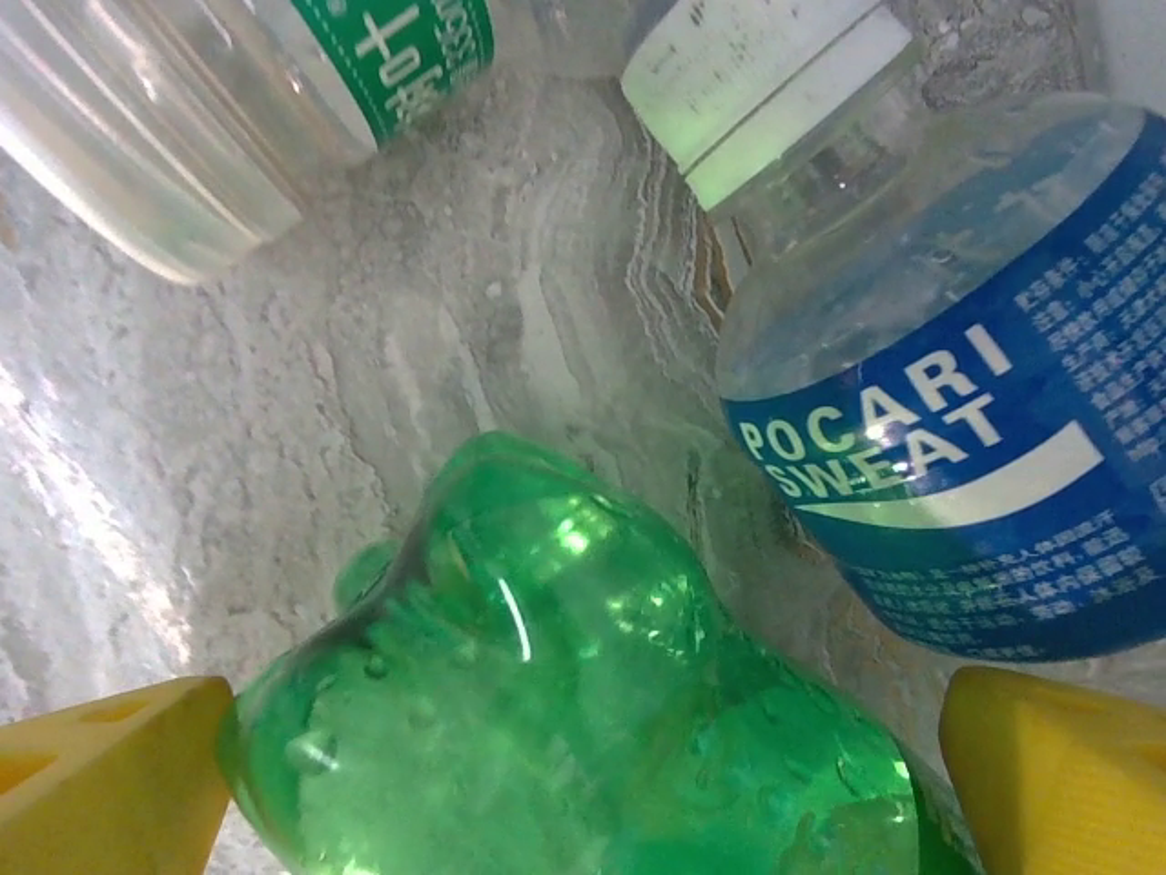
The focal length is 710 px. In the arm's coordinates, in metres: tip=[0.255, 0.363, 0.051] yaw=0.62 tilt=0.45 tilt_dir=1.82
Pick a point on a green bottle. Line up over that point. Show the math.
Green bottle: pixel (532, 697)
Where the gripper would land: (593, 707)
Offset right in the image ≈ -0.010 m
Offset up in the image ≈ 0.007 m
Image right, in the arm's axes = (cos(yaw), sin(yaw)) = (cos(0.62), sin(0.62)) = (0.814, 0.581)
Image up, in the arm's axes = (-sin(yaw), cos(yaw)) = (-0.581, 0.814)
Move = offset right × image right + offset up × image up = -0.010 × (0.814, 0.581) + 0.007 × (-0.581, 0.814) = (-0.012, 0.000) m
New position = tip + move = (0.255, 0.363) + (-0.012, 0.000) = (0.243, 0.363) m
Length of the move = √((-0.012)² + 0.000²) = 0.012 m
Already lined up (within 0.02 m)? 0.012 < 0.02, so yes
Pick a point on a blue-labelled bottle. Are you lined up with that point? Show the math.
Blue-labelled bottle: pixel (940, 374)
Where the gripper would land: (593, 707)
Offset right in the image ≈ 0.032 m
Offset up in the image ≈ 0.042 m
Image right, in the arm's axes = (cos(yaw), sin(yaw)) = (cos(0.62), sin(0.62)) = (0.814, 0.581)
Image up, in the arm's axes = (-sin(yaw), cos(yaw)) = (-0.581, 0.814)
Move = offset right × image right + offset up × image up = 0.032 × (0.814, 0.581) + 0.042 × (-0.581, 0.814) = (0.002, 0.053) m
New position = tip + move = (0.255, 0.363) + (0.002, 0.053) = (0.257, 0.416) m
Length of the move = √(0.002² + 0.053²) = 0.053 m
Lined up (within 0.02 m)? 0.053 ≥ 0.02, so no
